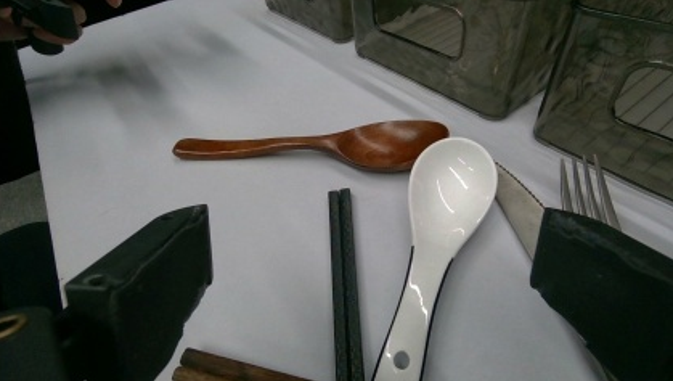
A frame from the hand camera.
Measure the straight-line distance from the white ceramic spoon near [444, 216] to the knife near [516, 208]. Tell me briefly.
roughly 4.1 cm

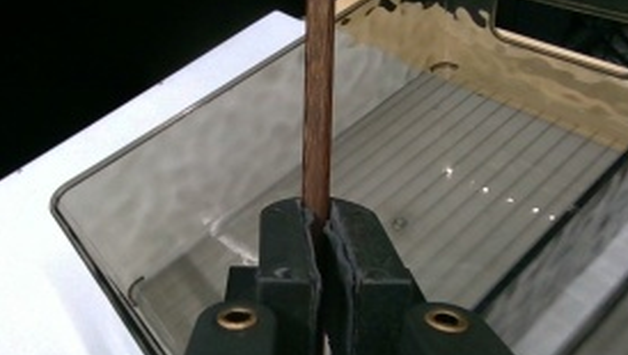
Measure the straight-line distance from the surface at [475, 104] to the surface at [363, 301]. Tell me briefly.
roughly 26.7 cm

